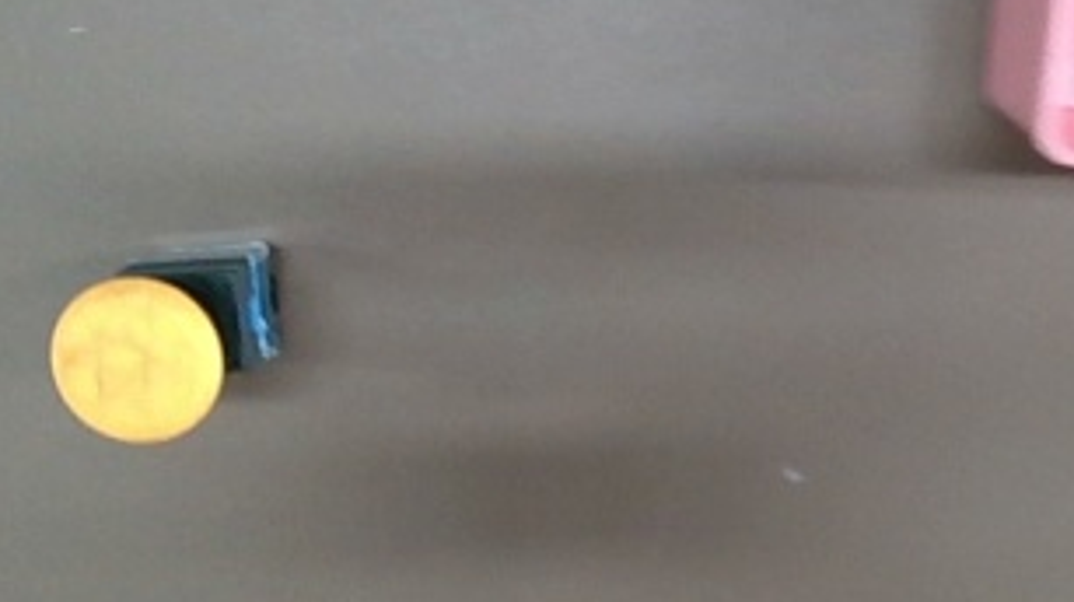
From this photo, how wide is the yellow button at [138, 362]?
about 3.8 centimetres
